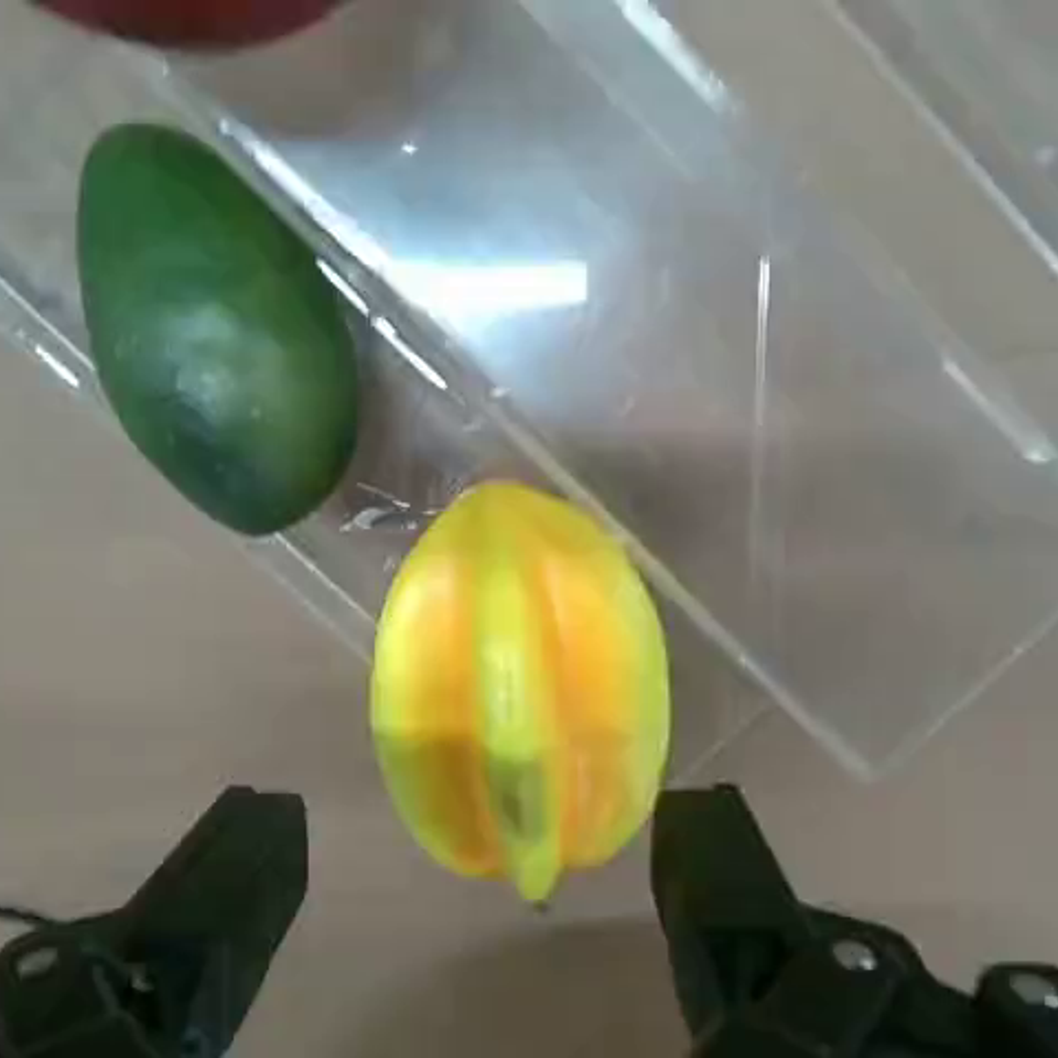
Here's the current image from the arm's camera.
the green fruit width estimate	0.053 meters
the green fruit depth from viewpoint	0.178 meters
